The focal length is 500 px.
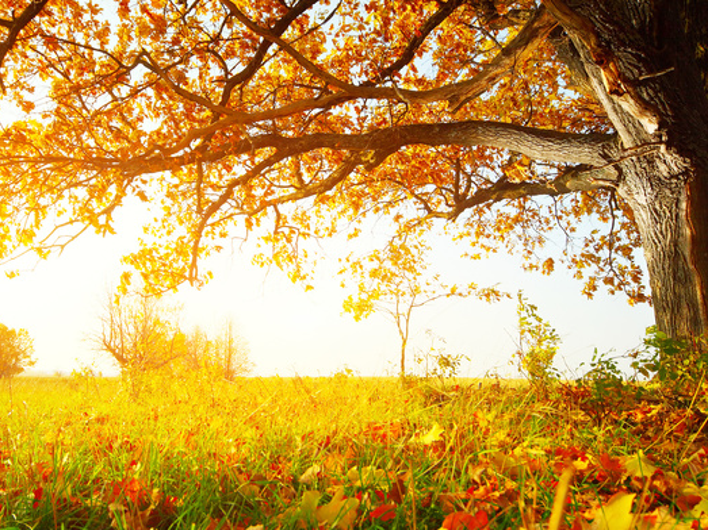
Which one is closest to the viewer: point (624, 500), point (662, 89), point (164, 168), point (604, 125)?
point (624, 500)

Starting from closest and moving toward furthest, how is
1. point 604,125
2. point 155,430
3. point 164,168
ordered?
point 155,430 < point 164,168 < point 604,125

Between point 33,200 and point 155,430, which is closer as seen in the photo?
point 155,430

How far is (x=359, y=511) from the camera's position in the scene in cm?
198

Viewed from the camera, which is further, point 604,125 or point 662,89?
point 604,125

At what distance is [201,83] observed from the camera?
8.17 m

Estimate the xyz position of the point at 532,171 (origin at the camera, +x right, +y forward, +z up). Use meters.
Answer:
(3.40, 9.62, 1.79)

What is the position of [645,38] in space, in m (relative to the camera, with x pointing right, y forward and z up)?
(3.13, 5.45, 2.44)

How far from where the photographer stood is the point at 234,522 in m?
2.09

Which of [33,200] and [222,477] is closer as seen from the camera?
[222,477]

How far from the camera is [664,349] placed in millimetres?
3992

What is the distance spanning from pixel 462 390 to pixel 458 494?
2804mm

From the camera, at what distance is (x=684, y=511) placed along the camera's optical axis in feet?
5.94

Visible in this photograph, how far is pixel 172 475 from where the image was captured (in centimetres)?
265

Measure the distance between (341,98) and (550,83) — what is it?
4920mm

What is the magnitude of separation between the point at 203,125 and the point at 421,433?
21.6 feet

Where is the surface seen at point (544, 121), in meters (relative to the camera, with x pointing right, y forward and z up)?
(3.77, 9.99, 2.85)

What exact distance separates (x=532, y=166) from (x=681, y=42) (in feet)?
12.7

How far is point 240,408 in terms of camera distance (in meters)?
4.27

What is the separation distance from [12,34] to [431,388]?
6.51m

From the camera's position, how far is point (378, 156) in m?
7.40

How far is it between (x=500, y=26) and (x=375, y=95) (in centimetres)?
280

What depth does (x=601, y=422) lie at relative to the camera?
3626mm
